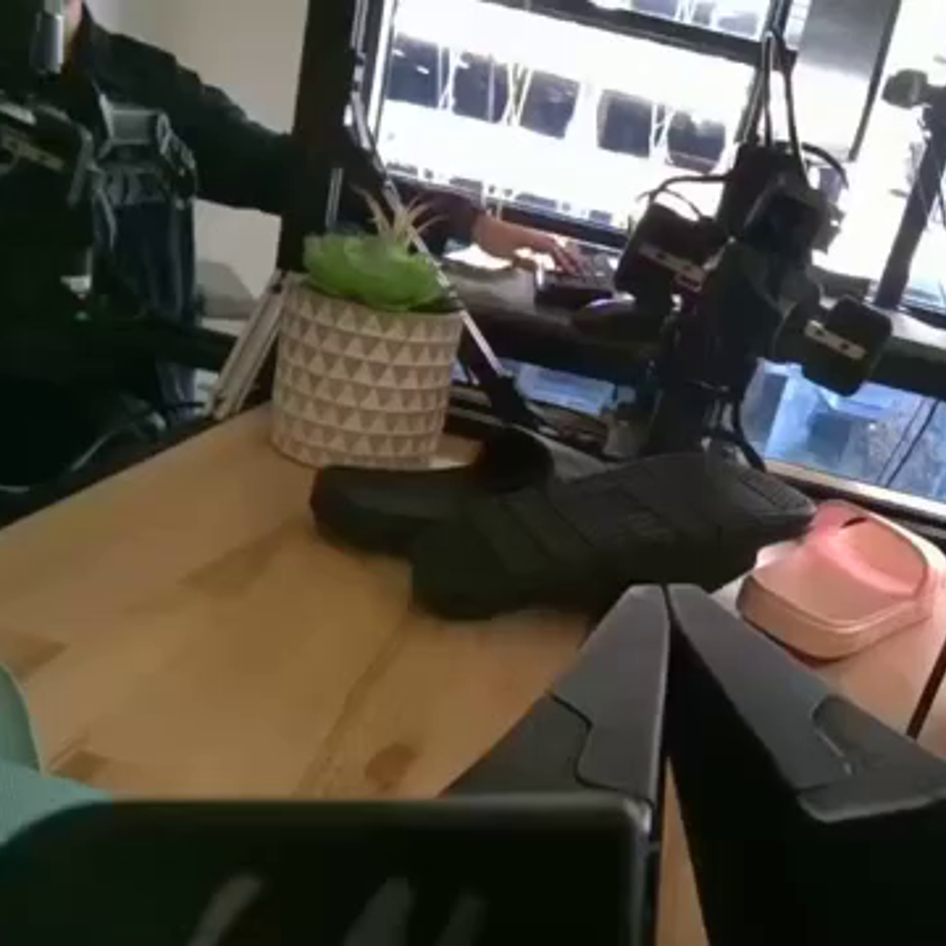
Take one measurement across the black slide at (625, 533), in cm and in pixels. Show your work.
True size ~ 25.9 cm
Edge pixels: (414, 574), (809, 499)
Apparent size = sqrt((809 - 414)**2 + (574 - 499)**2) = 402 px
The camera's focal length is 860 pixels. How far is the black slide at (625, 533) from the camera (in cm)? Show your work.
Depth = focal length * true size / apparent size = 860 * 25.9 / 402 = 55.4 cm
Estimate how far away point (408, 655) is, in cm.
43.0
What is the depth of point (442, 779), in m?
0.352
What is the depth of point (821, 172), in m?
0.650
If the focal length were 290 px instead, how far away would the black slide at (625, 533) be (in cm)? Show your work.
Depth = focal length * true size / apparent size = 290 * 25.9 / 402 = 18.7 cm
